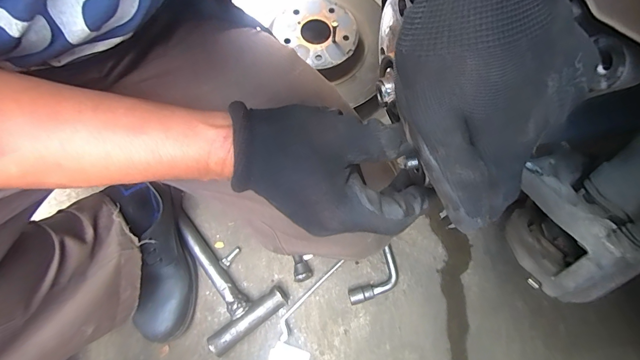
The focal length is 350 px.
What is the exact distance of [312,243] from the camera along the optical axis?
42.6 centimetres

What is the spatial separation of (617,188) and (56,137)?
39.6 centimetres

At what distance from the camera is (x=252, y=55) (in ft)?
1.23

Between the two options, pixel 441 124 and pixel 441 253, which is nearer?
pixel 441 124

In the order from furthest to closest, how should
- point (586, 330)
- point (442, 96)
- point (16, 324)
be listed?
point (586, 330) → point (16, 324) → point (442, 96)

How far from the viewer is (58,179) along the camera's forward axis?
22.5 cm

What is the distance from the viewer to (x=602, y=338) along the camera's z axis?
55.5 centimetres

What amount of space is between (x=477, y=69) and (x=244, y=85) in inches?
10.43

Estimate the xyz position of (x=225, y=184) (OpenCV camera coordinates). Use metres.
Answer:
(-0.102, 0.005, 0.382)

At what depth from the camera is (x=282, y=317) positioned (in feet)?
1.89

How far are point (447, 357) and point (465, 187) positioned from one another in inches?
19.45

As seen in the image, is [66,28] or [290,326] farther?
[290,326]

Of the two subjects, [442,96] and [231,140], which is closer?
[442,96]

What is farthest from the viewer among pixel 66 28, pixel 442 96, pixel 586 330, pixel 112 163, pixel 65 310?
pixel 586 330

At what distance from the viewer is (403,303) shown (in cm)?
58.3

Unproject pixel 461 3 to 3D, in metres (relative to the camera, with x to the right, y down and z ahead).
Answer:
(0.061, -0.077, 0.154)

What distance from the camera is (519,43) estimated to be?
0.510 ft

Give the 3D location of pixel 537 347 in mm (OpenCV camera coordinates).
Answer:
(343, 264, 559)

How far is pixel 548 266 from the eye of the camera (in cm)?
29.0

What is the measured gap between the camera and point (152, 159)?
0.22 metres

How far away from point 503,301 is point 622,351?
0.18 metres

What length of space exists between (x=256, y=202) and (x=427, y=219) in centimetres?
35.4

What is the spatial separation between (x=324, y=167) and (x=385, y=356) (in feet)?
1.51
